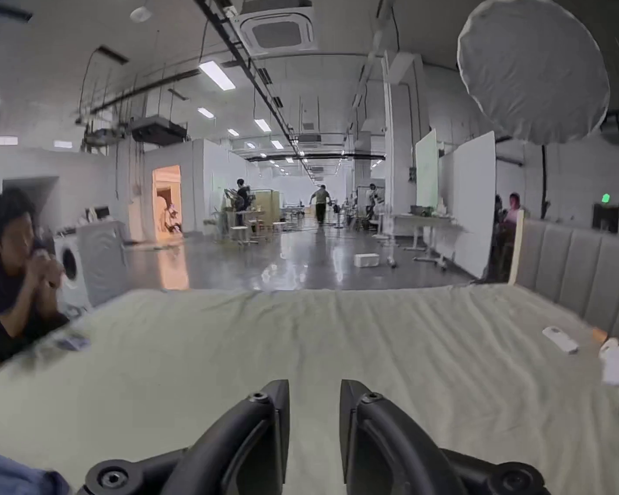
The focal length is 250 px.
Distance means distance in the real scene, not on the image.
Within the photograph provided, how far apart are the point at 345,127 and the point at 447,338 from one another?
8.524m

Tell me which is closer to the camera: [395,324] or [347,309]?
[395,324]

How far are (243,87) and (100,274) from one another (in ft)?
20.563

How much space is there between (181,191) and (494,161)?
24.203 feet

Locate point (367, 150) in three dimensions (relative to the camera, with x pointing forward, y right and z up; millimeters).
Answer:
(7309, 1773, 3048)

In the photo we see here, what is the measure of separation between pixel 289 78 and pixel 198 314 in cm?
752.1

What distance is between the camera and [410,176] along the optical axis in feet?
18.519

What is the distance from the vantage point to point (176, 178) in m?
6.687

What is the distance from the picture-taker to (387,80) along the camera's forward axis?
423.4 centimetres

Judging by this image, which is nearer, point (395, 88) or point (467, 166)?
point (467, 166)

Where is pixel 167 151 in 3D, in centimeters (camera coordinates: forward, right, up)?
(646.3, -427.0, 301.6)

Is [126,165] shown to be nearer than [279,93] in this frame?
Yes

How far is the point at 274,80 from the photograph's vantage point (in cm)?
631.7

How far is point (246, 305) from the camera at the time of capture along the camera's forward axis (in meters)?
0.862

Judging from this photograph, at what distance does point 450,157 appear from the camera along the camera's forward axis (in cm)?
349.6

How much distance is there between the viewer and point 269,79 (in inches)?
245.53

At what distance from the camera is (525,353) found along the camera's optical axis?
45.0cm

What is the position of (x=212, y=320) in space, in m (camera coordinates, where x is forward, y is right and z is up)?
(0.728, -0.311, -0.228)

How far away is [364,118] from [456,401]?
794.7 centimetres

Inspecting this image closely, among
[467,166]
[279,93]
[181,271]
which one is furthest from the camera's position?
[279,93]

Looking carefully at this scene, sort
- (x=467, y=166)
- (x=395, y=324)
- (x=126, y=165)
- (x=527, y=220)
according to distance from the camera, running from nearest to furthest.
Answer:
(x=395, y=324)
(x=527, y=220)
(x=467, y=166)
(x=126, y=165)

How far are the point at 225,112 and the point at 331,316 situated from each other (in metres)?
8.026

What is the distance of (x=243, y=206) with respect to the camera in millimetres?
6258
